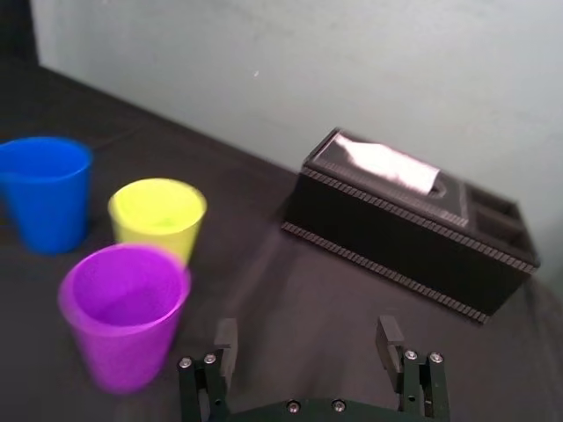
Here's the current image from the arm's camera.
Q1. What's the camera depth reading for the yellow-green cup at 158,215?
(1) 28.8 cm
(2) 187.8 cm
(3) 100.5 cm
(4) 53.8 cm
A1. 1

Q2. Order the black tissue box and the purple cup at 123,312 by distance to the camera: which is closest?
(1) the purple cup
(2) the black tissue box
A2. 1

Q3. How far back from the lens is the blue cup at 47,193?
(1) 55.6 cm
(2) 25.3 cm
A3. 2

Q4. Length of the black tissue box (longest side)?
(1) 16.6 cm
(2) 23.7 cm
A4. 2

